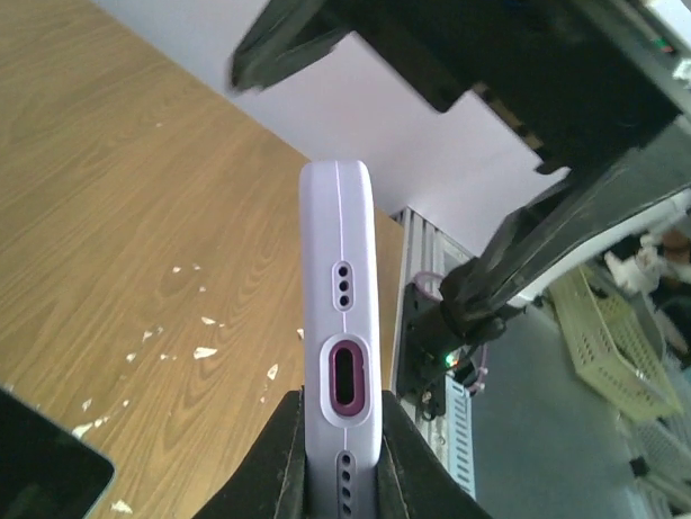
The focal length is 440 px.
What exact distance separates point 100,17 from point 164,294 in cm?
46.6

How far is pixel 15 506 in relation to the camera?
0.253 metres

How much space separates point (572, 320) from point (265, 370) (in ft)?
2.314

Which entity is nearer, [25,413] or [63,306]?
[25,413]

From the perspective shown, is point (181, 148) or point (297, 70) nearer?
point (297, 70)

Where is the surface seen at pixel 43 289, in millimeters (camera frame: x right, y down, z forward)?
(-240, 24, 344)

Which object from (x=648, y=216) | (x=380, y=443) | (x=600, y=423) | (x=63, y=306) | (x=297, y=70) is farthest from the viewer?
(x=600, y=423)

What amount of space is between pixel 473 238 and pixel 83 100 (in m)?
0.663

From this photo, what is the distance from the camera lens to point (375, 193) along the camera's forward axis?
81.7 centimetres

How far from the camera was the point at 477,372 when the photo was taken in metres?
0.628

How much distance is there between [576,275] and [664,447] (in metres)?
0.369

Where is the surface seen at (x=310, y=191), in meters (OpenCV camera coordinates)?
(-0.006, -0.011, 0.075)

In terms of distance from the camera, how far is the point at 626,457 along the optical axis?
0.753 metres

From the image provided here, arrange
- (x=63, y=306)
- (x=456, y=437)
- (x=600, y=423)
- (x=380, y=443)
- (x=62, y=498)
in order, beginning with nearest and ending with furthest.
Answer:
(x=380, y=443), (x=62, y=498), (x=63, y=306), (x=456, y=437), (x=600, y=423)

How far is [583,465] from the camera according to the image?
25.94 inches

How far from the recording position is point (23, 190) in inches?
15.12

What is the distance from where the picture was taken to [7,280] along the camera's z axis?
332 millimetres

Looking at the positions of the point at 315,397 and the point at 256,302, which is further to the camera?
the point at 256,302

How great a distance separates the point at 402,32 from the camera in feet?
0.536

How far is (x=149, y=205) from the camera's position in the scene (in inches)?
18.19

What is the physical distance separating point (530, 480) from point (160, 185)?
580 millimetres

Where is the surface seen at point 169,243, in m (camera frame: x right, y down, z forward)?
(-0.180, -0.016, 0.447)

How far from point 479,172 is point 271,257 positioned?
0.423m
